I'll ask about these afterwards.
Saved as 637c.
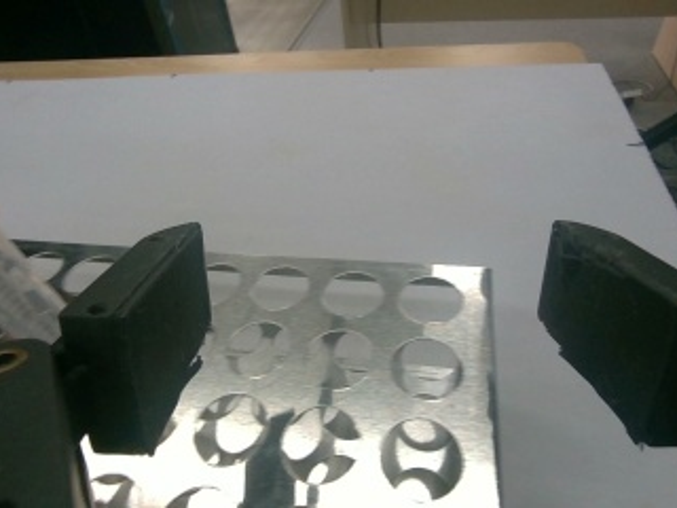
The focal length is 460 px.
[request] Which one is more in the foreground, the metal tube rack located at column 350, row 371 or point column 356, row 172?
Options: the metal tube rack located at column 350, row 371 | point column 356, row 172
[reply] the metal tube rack located at column 350, row 371
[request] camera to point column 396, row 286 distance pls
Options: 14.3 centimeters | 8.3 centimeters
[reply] 14.3 centimeters
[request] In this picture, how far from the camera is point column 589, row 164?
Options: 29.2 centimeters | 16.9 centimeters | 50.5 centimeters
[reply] 29.2 centimeters
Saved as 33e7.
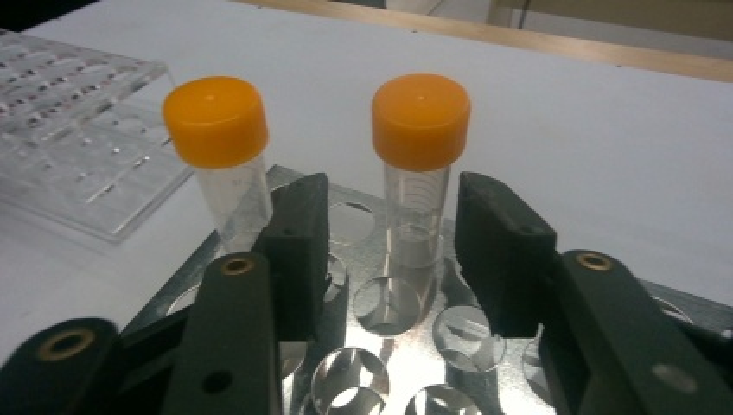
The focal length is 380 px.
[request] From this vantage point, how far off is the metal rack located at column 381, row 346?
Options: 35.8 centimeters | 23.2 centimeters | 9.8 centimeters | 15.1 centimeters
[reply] 9.8 centimeters
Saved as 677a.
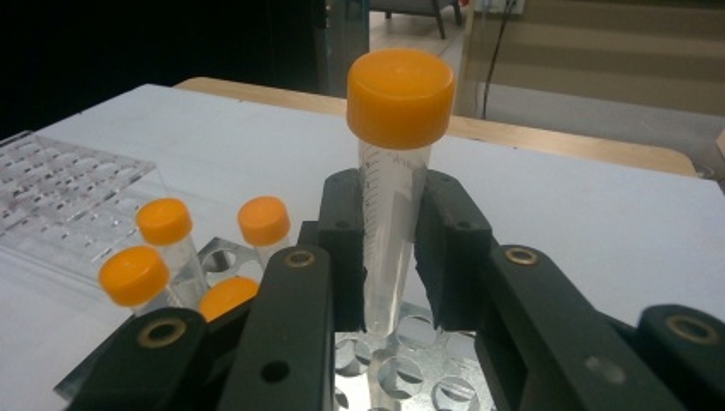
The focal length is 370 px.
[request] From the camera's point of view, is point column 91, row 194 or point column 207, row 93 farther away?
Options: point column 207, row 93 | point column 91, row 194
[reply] point column 207, row 93
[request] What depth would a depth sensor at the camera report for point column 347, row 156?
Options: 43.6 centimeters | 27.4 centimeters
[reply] 43.6 centimeters
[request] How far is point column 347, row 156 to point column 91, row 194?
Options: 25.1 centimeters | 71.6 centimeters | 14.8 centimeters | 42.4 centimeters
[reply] 25.1 centimeters
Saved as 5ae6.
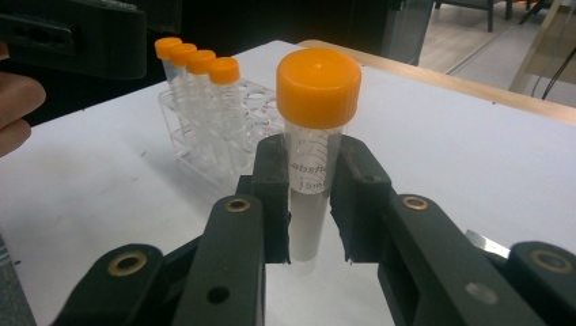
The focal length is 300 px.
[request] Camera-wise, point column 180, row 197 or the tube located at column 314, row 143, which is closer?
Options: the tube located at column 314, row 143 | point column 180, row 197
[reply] the tube located at column 314, row 143
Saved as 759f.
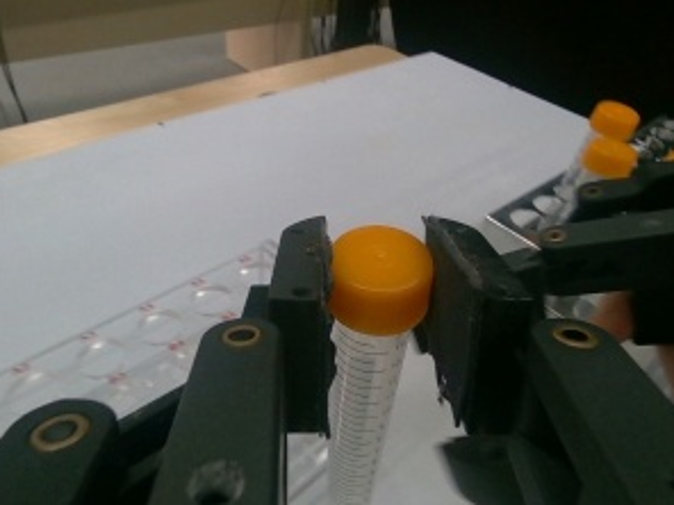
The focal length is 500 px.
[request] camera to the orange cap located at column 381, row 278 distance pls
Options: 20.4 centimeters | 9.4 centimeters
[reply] 9.4 centimeters
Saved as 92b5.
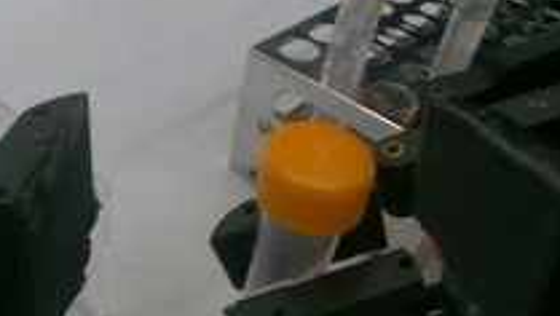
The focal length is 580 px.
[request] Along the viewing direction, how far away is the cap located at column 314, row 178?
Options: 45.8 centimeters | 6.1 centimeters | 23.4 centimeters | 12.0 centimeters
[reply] 12.0 centimeters
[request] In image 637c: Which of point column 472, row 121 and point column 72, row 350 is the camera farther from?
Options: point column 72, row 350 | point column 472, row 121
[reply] point column 472, row 121
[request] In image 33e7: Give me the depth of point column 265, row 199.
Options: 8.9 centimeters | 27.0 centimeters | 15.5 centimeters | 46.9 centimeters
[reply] 8.9 centimeters
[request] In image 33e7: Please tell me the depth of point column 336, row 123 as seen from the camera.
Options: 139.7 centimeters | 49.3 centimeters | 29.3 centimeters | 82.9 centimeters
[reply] 29.3 centimeters
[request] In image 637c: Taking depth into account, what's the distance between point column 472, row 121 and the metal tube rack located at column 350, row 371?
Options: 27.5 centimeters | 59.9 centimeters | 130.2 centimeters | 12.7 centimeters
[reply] 27.5 centimeters
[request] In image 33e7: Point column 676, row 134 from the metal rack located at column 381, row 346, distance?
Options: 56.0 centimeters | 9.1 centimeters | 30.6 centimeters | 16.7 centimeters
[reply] 30.6 centimeters
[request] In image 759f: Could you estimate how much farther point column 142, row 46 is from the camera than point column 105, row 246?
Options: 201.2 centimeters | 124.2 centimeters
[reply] 201.2 centimeters
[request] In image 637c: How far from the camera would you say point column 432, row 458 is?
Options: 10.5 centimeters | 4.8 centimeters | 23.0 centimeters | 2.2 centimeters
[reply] 10.5 centimeters
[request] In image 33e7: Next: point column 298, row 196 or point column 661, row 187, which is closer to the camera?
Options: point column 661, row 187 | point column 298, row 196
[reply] point column 298, row 196
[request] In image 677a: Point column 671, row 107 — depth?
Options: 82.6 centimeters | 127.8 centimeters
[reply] 127.8 centimeters
